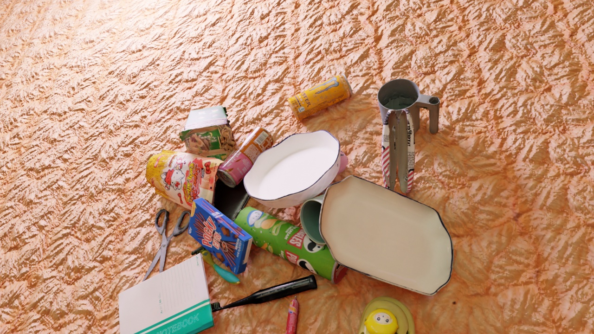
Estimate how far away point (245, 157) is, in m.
0.928
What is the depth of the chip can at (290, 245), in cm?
81.7
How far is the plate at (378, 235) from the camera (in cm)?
71.7
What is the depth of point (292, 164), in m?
0.811
